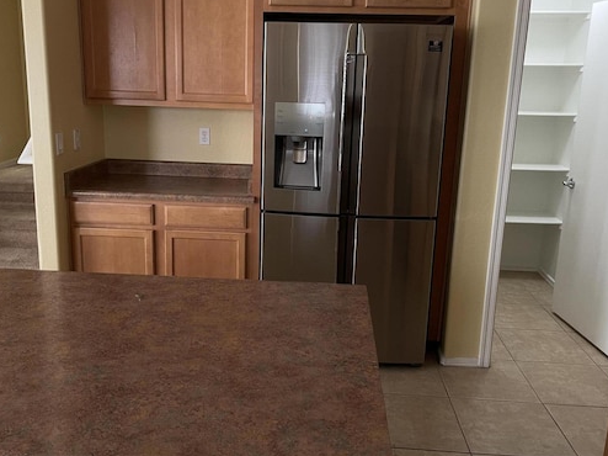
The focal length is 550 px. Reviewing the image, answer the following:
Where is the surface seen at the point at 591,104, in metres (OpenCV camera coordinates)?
(1.78, -0.77, 3.45)

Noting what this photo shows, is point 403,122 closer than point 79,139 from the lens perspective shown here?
Yes

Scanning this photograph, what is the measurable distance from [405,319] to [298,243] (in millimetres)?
717

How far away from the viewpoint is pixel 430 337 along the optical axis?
10.5 feet

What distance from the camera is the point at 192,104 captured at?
3.27 m

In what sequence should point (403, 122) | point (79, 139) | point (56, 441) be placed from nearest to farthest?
point (56, 441) < point (403, 122) < point (79, 139)

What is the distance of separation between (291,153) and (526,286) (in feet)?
8.36

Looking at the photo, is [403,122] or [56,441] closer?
[56,441]

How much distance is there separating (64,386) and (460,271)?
234cm

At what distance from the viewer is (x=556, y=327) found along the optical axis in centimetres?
372

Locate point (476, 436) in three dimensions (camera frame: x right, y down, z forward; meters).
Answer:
(0.77, 0.93, 2.53)

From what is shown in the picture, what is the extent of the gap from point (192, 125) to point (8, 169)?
1931 millimetres

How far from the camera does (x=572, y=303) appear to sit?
144 inches

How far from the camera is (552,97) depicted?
4.35 metres

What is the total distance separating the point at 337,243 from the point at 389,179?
43 cm

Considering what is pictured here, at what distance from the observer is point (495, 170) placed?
289 centimetres

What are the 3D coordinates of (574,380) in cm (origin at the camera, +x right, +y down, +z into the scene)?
(145, 81, 306)

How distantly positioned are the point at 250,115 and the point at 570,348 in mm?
2445

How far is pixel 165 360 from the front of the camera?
1210 mm

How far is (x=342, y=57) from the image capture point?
2.68 metres

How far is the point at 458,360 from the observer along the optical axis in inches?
125

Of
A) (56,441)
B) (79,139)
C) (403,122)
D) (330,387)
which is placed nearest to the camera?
(56,441)

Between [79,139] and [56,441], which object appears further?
[79,139]
